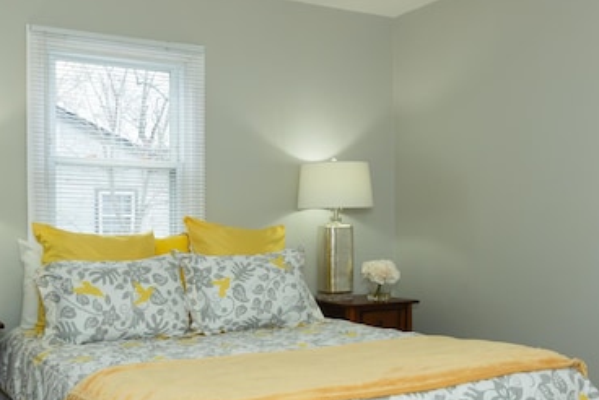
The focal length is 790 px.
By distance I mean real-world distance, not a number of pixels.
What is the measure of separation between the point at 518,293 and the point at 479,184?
0.66 metres

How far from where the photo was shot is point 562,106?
157 inches

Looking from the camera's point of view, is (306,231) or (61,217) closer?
(61,217)

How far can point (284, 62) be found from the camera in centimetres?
473

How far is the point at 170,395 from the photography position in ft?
6.96

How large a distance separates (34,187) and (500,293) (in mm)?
2493

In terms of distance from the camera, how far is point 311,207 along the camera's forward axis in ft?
14.8

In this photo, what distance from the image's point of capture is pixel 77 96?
414cm

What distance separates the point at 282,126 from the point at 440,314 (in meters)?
1.46

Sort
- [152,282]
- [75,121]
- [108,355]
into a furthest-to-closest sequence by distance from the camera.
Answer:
[75,121], [152,282], [108,355]

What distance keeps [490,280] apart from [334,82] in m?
1.53

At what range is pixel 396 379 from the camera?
2367 mm

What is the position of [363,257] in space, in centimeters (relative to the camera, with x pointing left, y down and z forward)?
(-40, 36, 498)

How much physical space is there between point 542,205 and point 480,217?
45 centimetres

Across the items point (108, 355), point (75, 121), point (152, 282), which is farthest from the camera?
point (75, 121)

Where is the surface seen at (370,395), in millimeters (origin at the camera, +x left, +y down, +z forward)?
(-206, 569, 2275)

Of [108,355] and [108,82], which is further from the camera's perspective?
[108,82]

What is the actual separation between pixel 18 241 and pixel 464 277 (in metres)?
2.43

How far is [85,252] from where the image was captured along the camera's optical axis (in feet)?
11.9

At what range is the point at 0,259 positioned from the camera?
384 centimetres

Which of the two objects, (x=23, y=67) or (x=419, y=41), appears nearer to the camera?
(x=23, y=67)

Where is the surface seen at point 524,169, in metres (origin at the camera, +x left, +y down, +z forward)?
(-1.17, -0.15, 4.18)

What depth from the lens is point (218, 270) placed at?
3624mm
